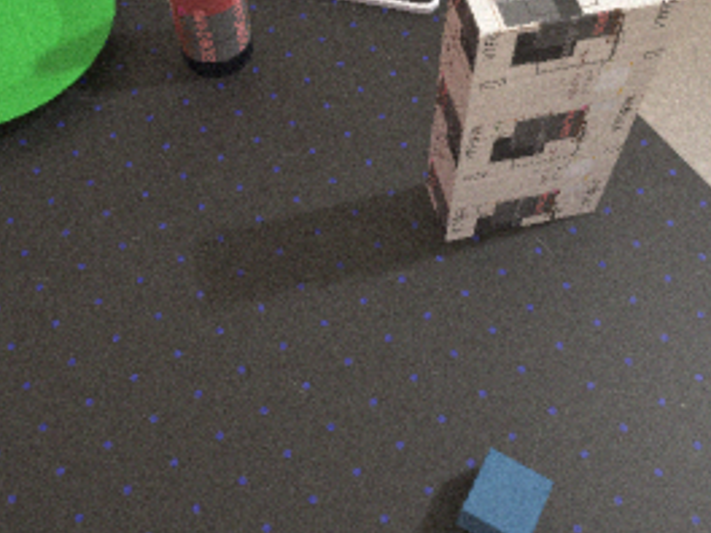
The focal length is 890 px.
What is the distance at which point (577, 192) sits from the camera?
0.47 m

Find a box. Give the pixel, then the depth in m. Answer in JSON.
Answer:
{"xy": [542, 79], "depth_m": 0.371}

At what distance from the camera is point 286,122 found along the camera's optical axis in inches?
20.59

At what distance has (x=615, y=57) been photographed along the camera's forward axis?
0.37m

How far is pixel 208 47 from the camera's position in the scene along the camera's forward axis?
1.679 ft

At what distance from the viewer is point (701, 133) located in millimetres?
1530

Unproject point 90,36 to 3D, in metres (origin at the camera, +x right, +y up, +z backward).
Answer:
(-0.166, 0.145, -0.535)

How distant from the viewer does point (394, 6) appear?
0.56m

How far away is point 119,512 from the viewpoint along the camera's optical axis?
426mm

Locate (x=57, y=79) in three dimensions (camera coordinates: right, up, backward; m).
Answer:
(-0.179, 0.114, -0.519)

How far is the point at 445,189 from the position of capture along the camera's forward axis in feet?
1.50
